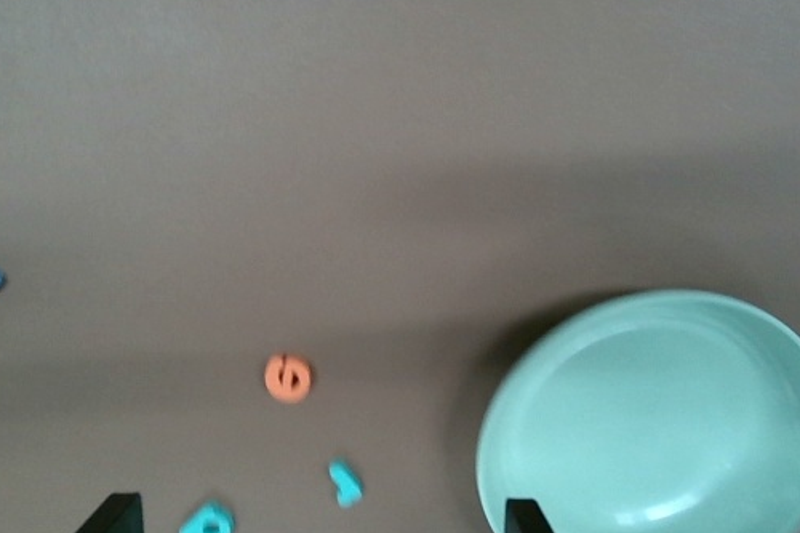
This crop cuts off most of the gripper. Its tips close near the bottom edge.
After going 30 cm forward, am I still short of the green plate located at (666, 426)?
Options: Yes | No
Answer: No
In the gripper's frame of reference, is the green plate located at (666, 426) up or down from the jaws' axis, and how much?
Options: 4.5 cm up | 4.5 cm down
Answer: 4.5 cm down
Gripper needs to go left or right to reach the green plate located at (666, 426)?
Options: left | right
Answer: right
